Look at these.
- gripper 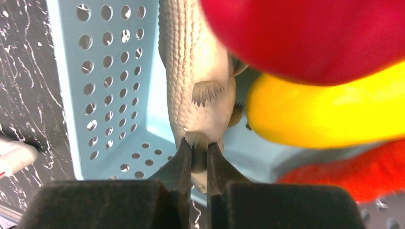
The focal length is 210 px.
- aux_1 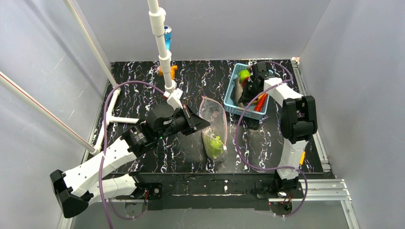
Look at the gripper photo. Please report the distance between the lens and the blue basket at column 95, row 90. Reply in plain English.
The range from the camera to the blue basket at column 95, row 90 is 13.2 cm.

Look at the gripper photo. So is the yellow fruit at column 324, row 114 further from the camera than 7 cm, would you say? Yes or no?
yes

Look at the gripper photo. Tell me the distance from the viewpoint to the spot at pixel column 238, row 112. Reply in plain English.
The estimated depth of the spot at pixel column 238, row 112 from the camera is 15.0 cm.

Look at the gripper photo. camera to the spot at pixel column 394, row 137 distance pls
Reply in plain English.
The distance between the camera and the spot at pixel column 394, row 137 comes out to 10.1 cm.

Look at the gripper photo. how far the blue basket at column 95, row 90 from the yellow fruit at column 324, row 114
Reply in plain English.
The distance of the blue basket at column 95, row 90 from the yellow fruit at column 324, row 114 is about 13.3 cm.

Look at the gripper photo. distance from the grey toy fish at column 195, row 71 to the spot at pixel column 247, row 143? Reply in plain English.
The real-world distance between the grey toy fish at column 195, row 71 and the spot at pixel column 247, row 143 is approximately 10.0 cm.

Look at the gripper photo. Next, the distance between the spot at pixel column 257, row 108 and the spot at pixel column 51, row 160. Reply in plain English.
In the real scene, the spot at pixel column 257, row 108 and the spot at pixel column 51, row 160 are separated by 37.8 cm, point to point.

